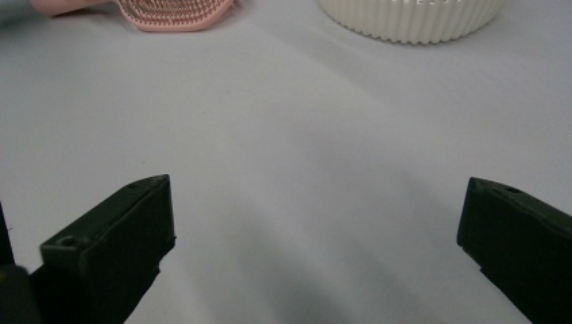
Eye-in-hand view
Input: Of the surface at column 440, row 234 and the hairbrush at column 172, row 14, which sits deeper in the scene?
A) the surface at column 440, row 234
B) the hairbrush at column 172, row 14
Output: B) the hairbrush at column 172, row 14
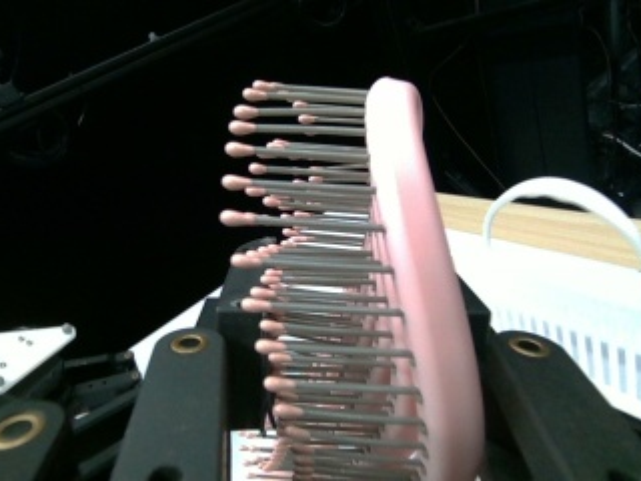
Input: Of the hairbrush at column 411, row 261 and the surface at column 231, row 31, which sits deeper in the scene?
A) the surface at column 231, row 31
B) the hairbrush at column 411, row 261
Output: A) the surface at column 231, row 31
